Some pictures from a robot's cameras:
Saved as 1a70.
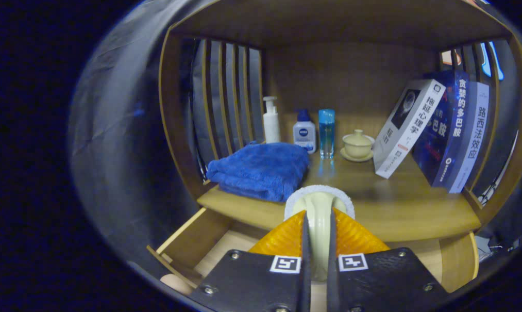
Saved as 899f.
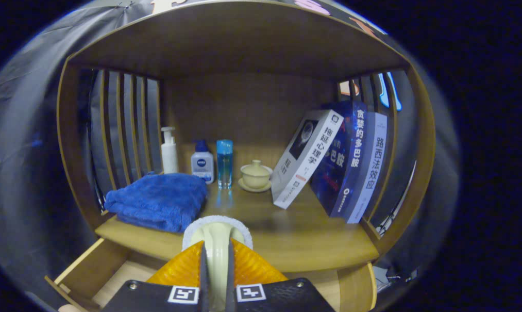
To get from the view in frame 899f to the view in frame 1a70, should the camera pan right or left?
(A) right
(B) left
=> (B) left
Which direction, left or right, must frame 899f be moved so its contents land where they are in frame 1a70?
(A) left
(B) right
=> (B) right
